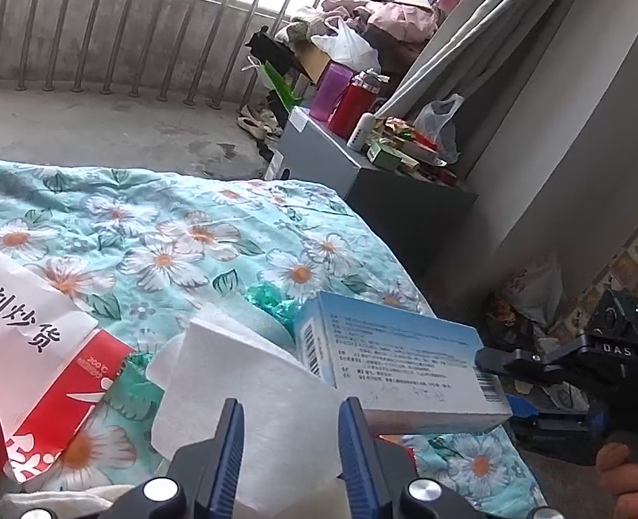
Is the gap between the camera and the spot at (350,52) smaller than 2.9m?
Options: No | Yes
Yes
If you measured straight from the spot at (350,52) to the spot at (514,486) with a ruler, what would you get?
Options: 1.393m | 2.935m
1.393m
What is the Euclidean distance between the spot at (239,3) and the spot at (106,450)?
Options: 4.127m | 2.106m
2.106m
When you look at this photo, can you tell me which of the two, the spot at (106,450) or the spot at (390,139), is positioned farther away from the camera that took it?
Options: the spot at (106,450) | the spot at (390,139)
the spot at (390,139)
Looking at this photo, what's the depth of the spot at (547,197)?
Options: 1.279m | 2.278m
1.279m
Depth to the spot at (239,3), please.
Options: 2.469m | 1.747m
1.747m
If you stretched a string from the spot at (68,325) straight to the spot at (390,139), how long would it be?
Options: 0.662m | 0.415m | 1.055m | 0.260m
1.055m
